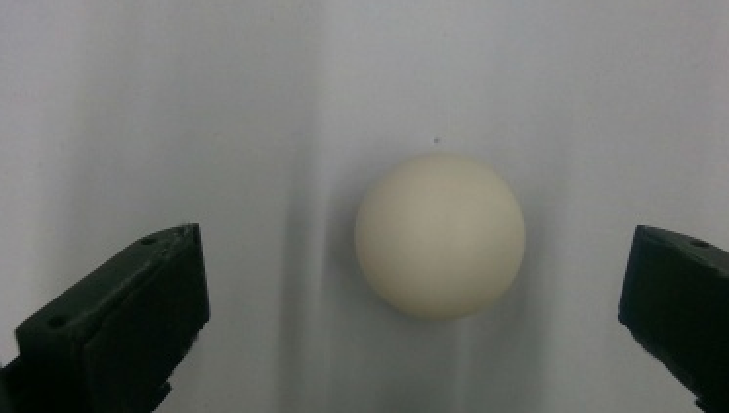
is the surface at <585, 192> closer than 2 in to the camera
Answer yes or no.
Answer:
No
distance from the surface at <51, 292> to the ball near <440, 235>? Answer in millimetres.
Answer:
About 128 mm apart.
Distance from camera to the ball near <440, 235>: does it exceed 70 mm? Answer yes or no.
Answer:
Yes
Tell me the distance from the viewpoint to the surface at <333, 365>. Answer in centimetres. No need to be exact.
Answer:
Roughly 13 cm.
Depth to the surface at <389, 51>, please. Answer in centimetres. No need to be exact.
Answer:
That's 13 cm.
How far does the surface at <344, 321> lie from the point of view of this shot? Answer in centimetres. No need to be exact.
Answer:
Depth: 13 cm.
